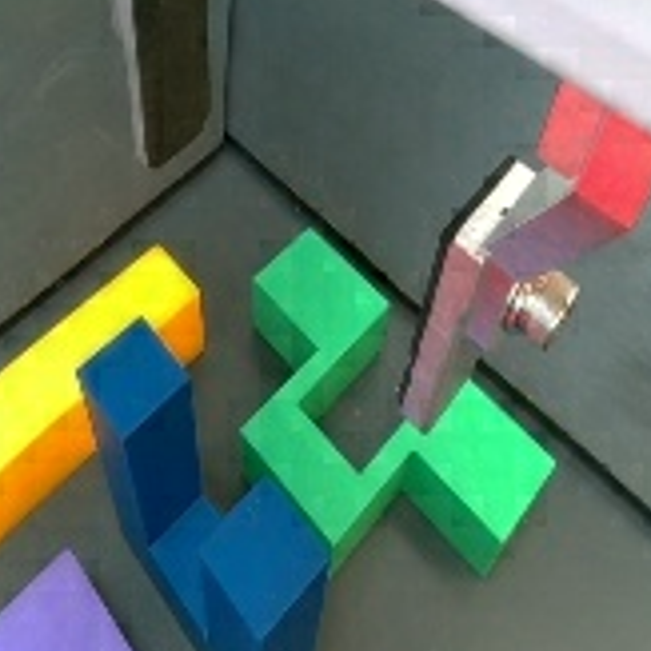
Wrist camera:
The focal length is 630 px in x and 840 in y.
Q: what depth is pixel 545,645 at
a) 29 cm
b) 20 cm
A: a)
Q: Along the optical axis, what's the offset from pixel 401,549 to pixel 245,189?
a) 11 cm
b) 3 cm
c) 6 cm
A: a)
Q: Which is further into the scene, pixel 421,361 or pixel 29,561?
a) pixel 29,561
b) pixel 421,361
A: a)
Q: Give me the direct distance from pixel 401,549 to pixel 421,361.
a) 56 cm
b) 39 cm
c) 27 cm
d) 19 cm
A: d)
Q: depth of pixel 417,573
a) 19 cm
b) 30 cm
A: b)
